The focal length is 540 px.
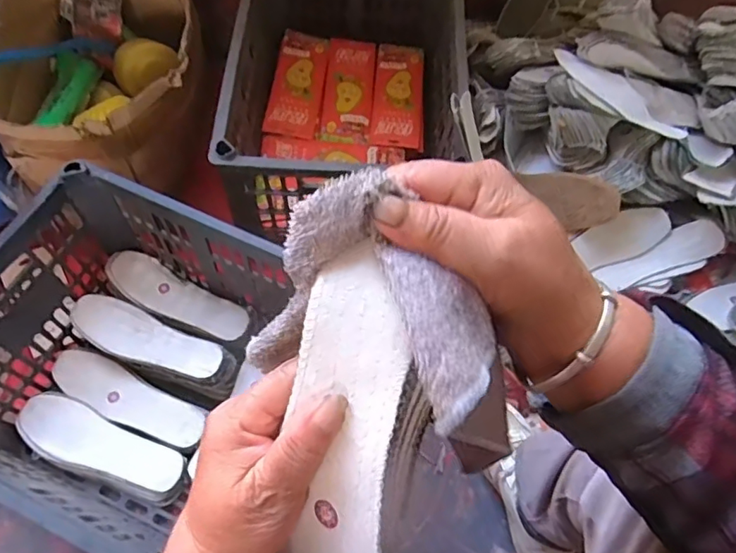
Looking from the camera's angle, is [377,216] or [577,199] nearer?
[377,216]

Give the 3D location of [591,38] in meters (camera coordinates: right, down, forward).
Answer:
(0.321, -0.342, 0.779)

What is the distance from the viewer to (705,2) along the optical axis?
1236 mm

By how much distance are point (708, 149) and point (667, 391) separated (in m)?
0.668

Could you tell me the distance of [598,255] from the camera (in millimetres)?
776

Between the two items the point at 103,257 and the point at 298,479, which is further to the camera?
the point at 103,257

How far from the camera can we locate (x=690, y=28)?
2.602 ft

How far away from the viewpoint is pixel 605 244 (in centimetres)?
77.4

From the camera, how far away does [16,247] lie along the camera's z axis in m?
0.636

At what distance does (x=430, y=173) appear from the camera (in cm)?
23.4

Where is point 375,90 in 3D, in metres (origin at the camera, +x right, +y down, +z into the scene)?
(0.014, -0.351, 1.026)

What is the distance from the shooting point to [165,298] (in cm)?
78.9

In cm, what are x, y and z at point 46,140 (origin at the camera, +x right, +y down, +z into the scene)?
(-42.0, -17.9, 71.0)

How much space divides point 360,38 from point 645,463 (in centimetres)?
99.4

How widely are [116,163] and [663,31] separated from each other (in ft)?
2.714

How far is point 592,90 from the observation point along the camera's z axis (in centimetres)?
76.4

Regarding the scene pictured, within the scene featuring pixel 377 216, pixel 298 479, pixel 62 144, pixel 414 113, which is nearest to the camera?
pixel 377 216

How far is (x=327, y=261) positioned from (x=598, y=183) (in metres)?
0.620

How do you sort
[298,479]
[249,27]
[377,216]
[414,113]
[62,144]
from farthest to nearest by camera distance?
1. [414,113]
2. [249,27]
3. [62,144]
4. [298,479]
5. [377,216]

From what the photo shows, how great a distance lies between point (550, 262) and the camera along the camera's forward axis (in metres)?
0.227

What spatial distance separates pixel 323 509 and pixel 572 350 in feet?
0.469

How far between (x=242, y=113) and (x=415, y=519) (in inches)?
24.86
